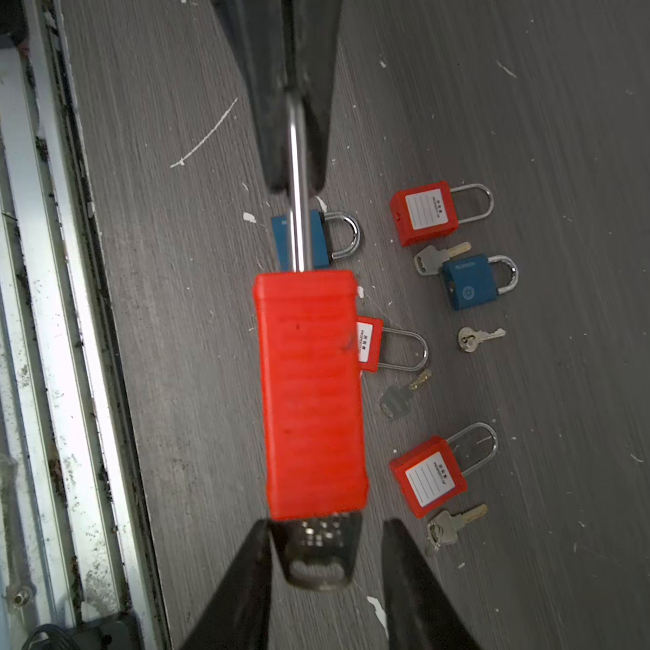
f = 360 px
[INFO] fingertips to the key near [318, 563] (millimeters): 12
